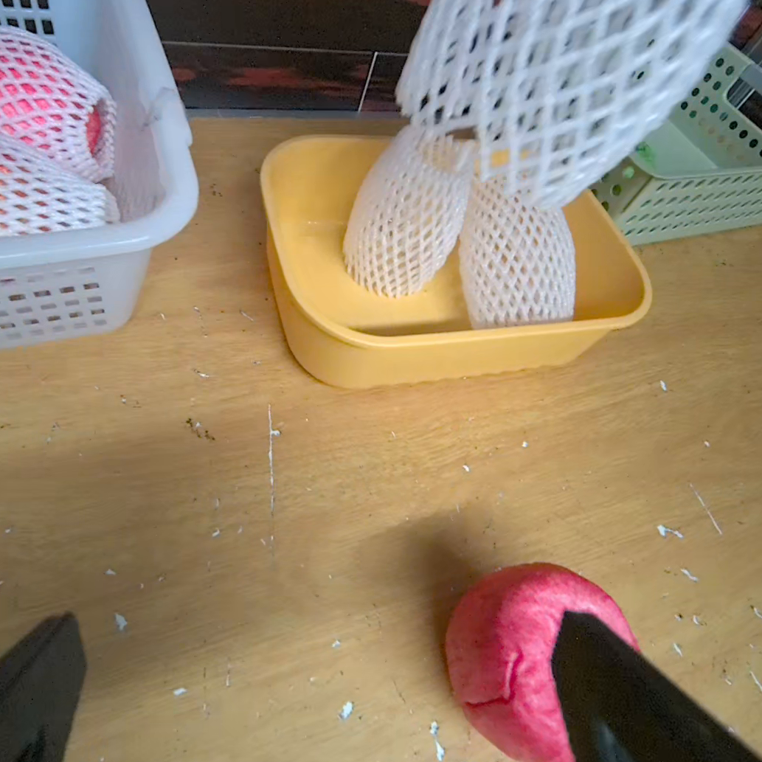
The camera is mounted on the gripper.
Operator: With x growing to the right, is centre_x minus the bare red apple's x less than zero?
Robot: yes
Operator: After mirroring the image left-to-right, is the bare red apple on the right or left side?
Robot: left
